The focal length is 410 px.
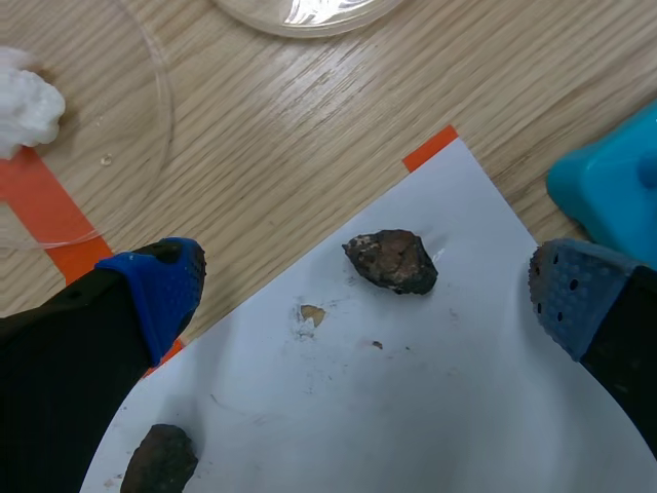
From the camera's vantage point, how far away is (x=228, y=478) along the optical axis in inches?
5.56

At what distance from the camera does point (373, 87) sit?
0.130 meters

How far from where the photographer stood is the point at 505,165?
5.05 inches

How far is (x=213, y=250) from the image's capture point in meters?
0.137

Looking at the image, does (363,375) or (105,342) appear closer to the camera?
(105,342)

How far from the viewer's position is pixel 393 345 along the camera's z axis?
0.439 feet

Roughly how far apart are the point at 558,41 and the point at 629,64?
0.023 m

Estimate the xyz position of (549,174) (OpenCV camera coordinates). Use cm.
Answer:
(6.9, -2.5, 12.7)

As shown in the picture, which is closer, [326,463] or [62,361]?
[62,361]

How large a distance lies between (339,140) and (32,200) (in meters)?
0.110

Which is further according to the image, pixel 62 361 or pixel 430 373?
pixel 430 373

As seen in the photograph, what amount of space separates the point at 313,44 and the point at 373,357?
10.5 centimetres

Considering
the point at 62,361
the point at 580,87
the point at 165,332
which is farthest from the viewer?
the point at 580,87

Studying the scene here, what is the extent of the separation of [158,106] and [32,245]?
0.221 feet

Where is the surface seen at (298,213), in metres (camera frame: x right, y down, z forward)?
(-0.011, -0.014, 0.134)

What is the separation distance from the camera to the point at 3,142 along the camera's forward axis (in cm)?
13.0

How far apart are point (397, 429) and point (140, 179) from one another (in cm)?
12.2

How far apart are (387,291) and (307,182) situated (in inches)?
1.75

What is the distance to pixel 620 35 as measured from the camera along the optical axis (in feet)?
0.405

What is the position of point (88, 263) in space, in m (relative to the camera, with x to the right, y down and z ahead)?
(-0.085, 0.003, 0.140)

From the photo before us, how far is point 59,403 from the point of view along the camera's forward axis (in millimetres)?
66

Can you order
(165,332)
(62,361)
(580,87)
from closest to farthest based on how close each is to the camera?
(62,361) < (165,332) < (580,87)

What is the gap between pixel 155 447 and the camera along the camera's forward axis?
5.08 inches
